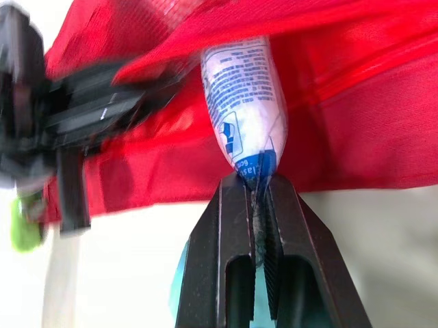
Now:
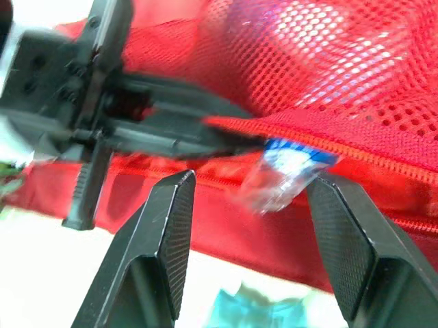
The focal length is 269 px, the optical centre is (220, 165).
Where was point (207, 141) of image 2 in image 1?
[117, 101]
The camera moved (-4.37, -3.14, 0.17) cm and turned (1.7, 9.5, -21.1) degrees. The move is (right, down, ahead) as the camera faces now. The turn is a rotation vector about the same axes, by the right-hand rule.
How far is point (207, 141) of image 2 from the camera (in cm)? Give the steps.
In image 1: (117, 101)
Lens distortion: small
With the camera's turn undone = (117, 101) rotated by (-1.7, -9.5, 21.1) degrees = (96, 62)
Disparity in x = 96 − 207 = -111 px
Pixels from centre = 96 − 220 = -124 px
Depth = (focal length × move right − pixels from centre × move ahead) ÷ disparity = (269 × (-4.37) − (-124) × 0.17) ÷ (-111) = (-1175.53 − (-21.08)) ÷ (-111) = -1154.45 ÷ (-111) = 10.4 cm
